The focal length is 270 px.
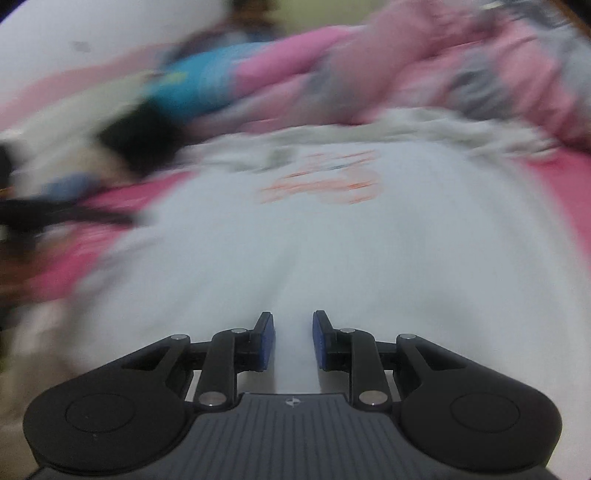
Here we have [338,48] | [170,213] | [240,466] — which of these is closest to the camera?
[240,466]

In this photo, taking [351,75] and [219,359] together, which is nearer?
[219,359]

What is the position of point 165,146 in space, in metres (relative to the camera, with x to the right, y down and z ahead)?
(-0.378, -0.310, 0.699)

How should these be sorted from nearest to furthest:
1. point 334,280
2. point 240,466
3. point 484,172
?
point 240,466 → point 334,280 → point 484,172

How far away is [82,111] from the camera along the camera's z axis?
2.689 feet

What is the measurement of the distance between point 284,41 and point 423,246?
73.6cm

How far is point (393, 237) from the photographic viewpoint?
214 millimetres

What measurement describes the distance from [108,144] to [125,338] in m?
0.669

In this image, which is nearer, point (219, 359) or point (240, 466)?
point (240, 466)

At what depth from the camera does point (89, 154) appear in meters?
0.641

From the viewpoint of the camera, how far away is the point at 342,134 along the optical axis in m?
0.483

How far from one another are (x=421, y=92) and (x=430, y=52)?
16.6 cm

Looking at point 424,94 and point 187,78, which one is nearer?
point 424,94

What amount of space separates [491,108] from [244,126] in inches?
22.92

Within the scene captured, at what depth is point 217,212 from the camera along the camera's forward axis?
0.324 meters

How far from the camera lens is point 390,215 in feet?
0.788

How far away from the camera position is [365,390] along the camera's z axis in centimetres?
6.1

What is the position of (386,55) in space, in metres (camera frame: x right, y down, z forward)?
(0.201, -0.433, 0.468)

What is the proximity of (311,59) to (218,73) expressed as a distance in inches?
9.98

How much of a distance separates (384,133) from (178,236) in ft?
1.258

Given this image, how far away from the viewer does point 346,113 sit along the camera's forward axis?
1.786ft

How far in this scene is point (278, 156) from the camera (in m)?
0.440

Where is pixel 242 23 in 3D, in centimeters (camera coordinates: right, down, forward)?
(-22.1, -97.3, 85.2)
